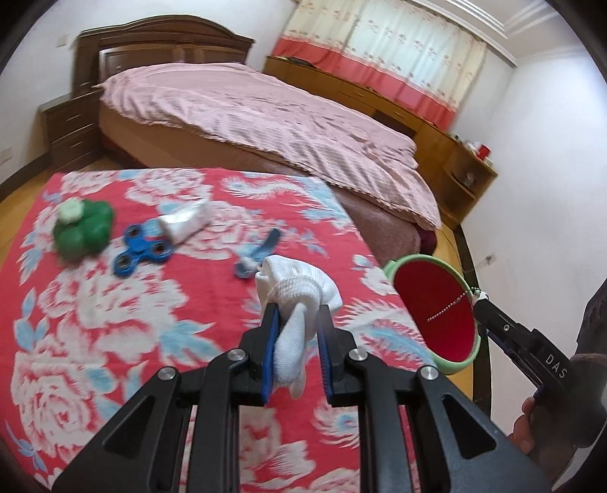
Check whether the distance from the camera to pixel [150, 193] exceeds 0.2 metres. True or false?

True

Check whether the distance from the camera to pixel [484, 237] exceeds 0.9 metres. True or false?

True

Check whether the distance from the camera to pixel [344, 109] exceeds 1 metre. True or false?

True

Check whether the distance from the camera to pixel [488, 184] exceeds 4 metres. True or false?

False

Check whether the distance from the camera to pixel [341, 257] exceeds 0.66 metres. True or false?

False

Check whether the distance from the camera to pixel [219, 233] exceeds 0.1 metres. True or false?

True

